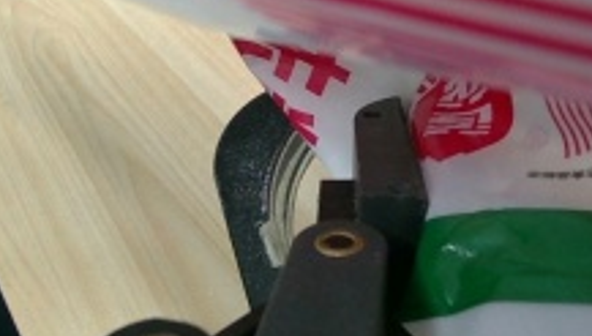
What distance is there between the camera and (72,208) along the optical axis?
255 mm

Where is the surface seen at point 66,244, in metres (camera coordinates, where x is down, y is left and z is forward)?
(0.029, 0.090, 0.247)

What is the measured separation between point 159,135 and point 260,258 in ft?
0.572

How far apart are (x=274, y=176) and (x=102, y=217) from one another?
15.7cm

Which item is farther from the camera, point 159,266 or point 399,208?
point 159,266

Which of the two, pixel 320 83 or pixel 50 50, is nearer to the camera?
pixel 320 83

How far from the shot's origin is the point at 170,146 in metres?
0.253

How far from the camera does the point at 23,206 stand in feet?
0.872

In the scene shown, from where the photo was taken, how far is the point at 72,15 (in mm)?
322

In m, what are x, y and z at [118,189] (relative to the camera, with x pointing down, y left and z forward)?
(0.008, 0.071, 0.252)

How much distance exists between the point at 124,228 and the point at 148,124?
48 millimetres

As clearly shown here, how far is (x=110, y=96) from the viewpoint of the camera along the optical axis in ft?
0.918

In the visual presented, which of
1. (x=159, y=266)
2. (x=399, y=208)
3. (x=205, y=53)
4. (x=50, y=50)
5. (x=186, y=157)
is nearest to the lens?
(x=399, y=208)

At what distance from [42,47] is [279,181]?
0.255m

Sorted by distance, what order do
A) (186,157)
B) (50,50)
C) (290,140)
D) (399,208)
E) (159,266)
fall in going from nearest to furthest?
(399,208) < (290,140) < (159,266) < (186,157) < (50,50)

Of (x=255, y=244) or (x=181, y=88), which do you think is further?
(x=181, y=88)

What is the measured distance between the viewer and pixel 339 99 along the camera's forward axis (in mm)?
111

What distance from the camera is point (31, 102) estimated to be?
0.298 meters

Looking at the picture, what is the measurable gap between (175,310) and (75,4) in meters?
0.193

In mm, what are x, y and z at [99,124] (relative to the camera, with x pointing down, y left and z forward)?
(-20, 87, 274)

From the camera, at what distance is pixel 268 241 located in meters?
0.095

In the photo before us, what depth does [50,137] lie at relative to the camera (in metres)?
0.281

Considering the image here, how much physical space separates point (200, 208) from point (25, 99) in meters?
0.127
